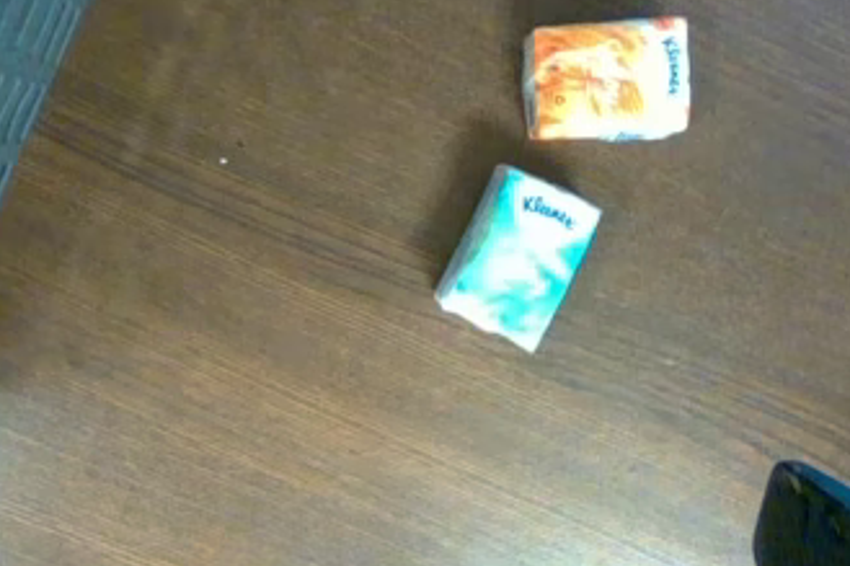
Q1. Jaw opening for the teal pack at (523, 246)?
A1. 5.3 centimetres

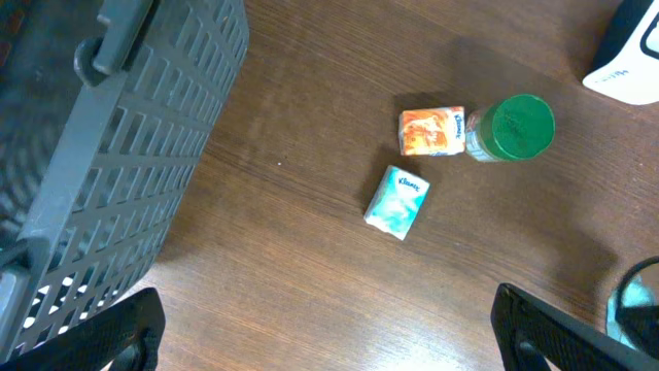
Q2. Jaw opening for the crinkled packet at (399, 197)?
A2. 5.3 centimetres

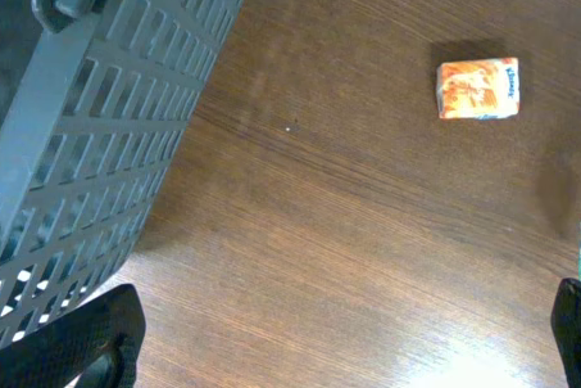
Q3. Jaw opening for the orange pack at (476, 90)?
A3. 7.8 centimetres

